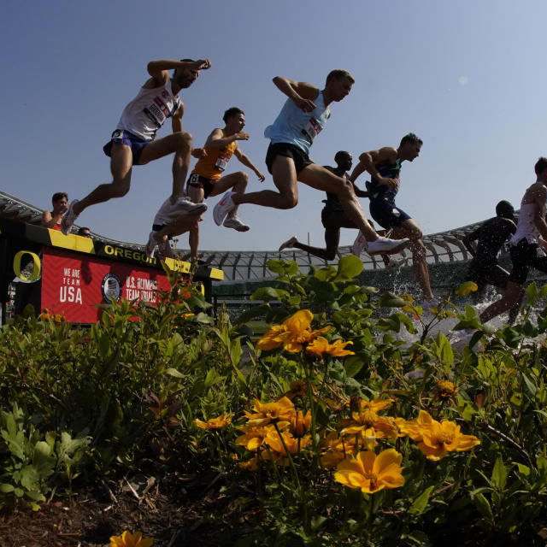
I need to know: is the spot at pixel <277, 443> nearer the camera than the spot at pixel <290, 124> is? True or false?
true
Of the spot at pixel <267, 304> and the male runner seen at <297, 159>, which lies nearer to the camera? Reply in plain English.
Between the male runner seen at <297, 159> and the spot at pixel <267, 304>, the nearer to the camera turns out to be the spot at pixel <267, 304>.
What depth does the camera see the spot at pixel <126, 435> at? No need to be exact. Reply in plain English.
From where the picture was taken, the spot at pixel <126, 435> is about 2.1 m away.
